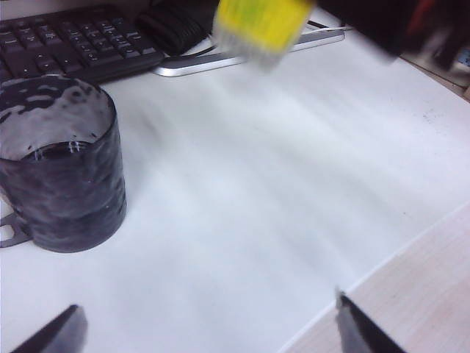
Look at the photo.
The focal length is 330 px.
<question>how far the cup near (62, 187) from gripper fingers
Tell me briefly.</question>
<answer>The gap between the jaw tips and the cup near (62, 187) is about 13.2 cm.</answer>
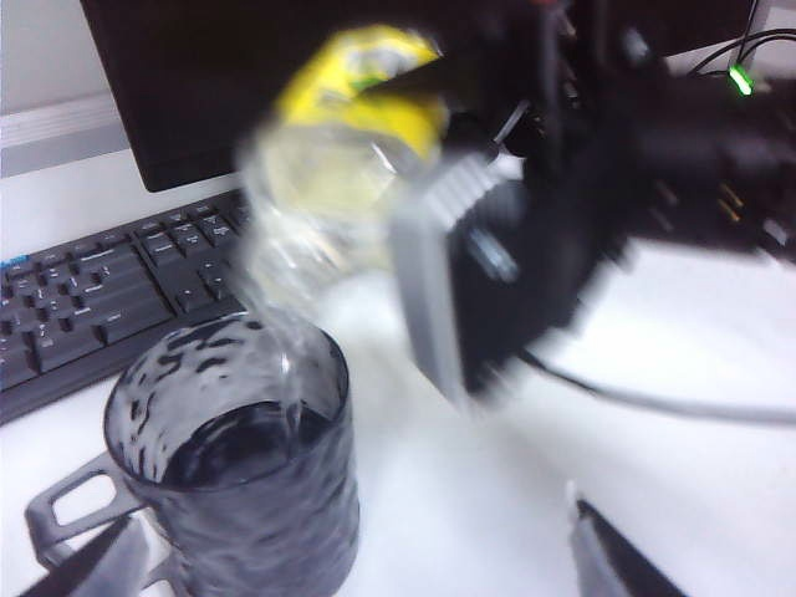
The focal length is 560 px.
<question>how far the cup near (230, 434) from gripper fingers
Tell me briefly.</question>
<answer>The gap between the jaw tips and the cup near (230, 434) is about 15.7 cm.</answer>
